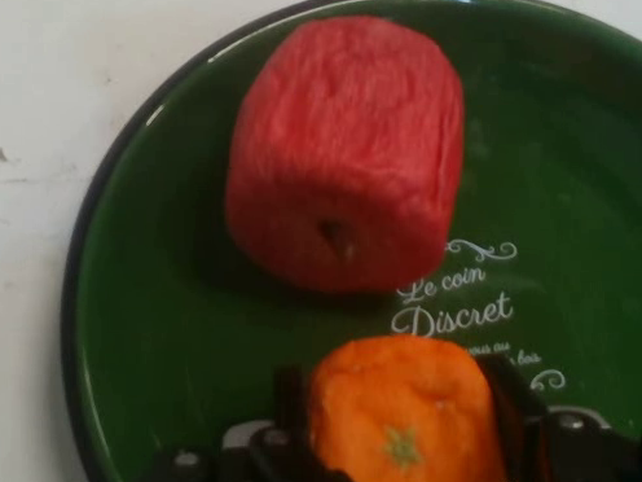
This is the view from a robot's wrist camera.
Q1. To place the green plate near column 179, row 332 at the red crinkled toy fruit near column 346, row 153, which direction across the image would it travel, left or right?
A1. right

Q2. Based on the image, is the red crinkled toy fruit near column 346, row 153 less than 29 mm across? Return a boolean.
A2. False

